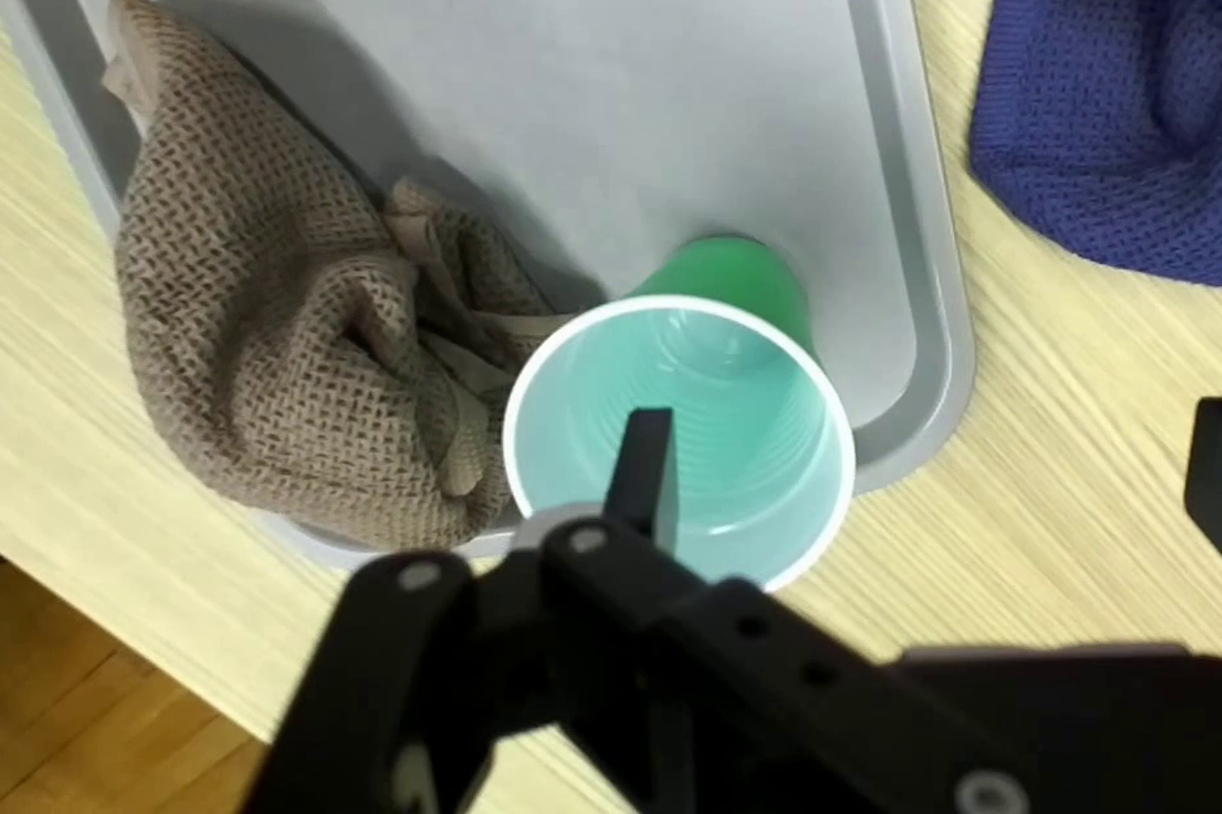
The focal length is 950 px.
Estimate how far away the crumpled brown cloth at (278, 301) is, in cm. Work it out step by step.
Actual size ~ 10.4 cm
Endpoints: (175, 453), (360, 182)
Size in the image = sqrt((360 - 175)**2 + (453 - 182)**2) = 328 px
Depth = focal length * actual size / size in the image = 950 * 10.4 / 328 = 30.1 cm
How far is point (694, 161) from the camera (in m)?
0.34
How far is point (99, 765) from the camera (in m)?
1.53
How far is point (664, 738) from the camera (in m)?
0.10
